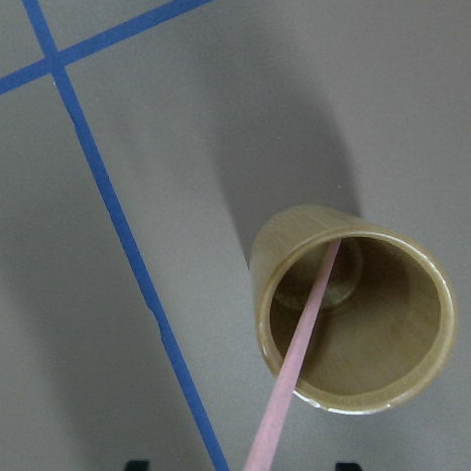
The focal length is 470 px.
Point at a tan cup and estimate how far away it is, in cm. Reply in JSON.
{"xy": [386, 324], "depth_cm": 24.3}
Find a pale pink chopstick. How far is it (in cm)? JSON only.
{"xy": [265, 443], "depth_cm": 16.0}
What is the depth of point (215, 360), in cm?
33.6
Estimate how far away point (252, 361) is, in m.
0.334
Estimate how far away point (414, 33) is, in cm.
29.6
